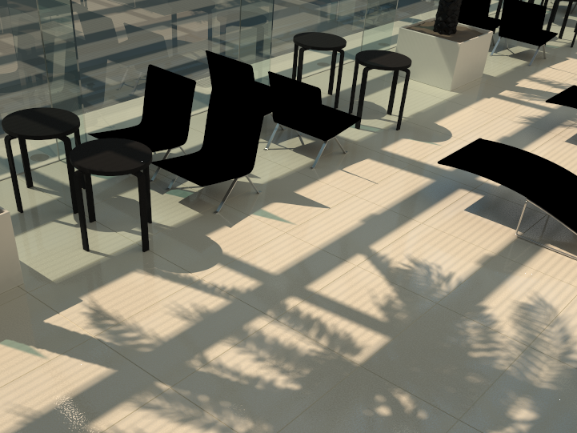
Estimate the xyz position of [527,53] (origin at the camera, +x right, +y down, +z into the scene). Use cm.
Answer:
(403, -267, 1276)

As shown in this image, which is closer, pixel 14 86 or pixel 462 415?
pixel 462 415

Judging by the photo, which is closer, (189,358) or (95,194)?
(189,358)

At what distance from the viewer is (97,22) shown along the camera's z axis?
7621 mm

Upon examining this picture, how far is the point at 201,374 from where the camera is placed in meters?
4.83

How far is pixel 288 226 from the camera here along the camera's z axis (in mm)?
6823

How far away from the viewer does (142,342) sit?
16.7ft

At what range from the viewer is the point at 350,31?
37.0 ft

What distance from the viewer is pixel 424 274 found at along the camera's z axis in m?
6.25

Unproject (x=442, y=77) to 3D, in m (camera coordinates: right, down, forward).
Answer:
(2.20, -1.93, 10.72)

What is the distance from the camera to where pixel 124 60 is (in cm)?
804

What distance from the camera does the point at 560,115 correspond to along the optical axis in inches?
399

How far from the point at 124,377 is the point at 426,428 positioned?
2.11m

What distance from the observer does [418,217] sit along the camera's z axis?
23.6ft

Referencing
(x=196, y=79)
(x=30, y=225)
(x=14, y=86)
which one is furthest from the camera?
(x=196, y=79)

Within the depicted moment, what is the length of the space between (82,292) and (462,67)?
23.3 ft

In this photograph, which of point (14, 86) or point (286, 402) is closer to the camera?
point (286, 402)

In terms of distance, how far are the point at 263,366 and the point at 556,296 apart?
277 cm

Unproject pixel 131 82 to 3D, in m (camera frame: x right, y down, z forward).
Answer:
(-1.75, -1.44, 8.21)

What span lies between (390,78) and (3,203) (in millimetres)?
6246

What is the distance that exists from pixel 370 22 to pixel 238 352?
7.61 metres

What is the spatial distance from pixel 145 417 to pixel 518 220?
454 centimetres

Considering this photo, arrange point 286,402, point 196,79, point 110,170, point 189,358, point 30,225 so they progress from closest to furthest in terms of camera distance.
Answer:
point 286,402, point 189,358, point 110,170, point 30,225, point 196,79
